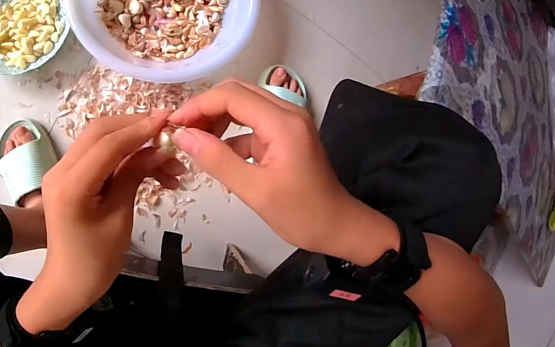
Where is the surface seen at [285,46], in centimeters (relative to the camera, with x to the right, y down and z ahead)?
(2.7, -25.5, 65.7)

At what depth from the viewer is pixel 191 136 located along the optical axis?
0.17 meters

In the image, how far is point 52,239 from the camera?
15.1 cm

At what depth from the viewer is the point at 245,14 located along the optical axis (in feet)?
1.80

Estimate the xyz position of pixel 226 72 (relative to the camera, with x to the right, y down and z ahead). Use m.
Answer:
(-0.092, -0.191, 0.612)

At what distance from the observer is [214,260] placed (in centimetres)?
65.2

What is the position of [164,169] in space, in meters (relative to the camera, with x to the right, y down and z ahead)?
(-0.068, -0.002, 0.195)

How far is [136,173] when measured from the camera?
0.18m

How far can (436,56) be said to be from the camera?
34.9 cm

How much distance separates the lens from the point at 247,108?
0.17m

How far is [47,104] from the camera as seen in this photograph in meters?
0.49

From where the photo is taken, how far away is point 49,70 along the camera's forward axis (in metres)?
0.48
